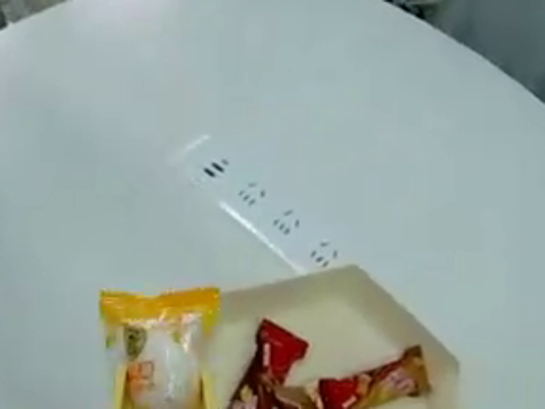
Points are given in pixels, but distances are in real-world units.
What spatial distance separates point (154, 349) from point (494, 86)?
0.691 m

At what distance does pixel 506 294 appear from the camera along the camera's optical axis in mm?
341

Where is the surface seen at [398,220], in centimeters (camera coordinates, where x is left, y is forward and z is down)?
(-12.1, 36.8, 1.3)

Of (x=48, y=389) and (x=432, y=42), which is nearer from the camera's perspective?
(x=48, y=389)

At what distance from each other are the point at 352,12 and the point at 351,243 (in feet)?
1.643

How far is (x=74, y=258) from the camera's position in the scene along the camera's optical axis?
28.7cm

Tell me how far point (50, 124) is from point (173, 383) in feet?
1.187

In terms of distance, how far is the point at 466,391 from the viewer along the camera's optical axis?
0.276m

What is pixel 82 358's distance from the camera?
0.788 feet

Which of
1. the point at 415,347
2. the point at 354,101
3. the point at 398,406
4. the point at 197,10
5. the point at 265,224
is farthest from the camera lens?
the point at 197,10

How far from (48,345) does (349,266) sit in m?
0.226

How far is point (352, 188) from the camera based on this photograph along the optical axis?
382 mm

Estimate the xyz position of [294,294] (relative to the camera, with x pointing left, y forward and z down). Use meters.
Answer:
(-0.017, 0.280, 0.063)

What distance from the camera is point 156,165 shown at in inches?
14.18

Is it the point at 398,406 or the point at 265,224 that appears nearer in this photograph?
the point at 398,406

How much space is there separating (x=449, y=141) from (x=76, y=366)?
46.6cm

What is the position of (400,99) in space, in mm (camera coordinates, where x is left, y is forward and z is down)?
(-174, 499, -136)

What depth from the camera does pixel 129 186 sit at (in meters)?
0.341

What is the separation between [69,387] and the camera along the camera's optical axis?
0.739ft

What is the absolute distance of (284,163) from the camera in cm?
38.7

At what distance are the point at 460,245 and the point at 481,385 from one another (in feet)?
0.445

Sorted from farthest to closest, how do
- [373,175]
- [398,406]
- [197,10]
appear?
[197,10] → [373,175] → [398,406]

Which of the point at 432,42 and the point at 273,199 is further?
the point at 432,42
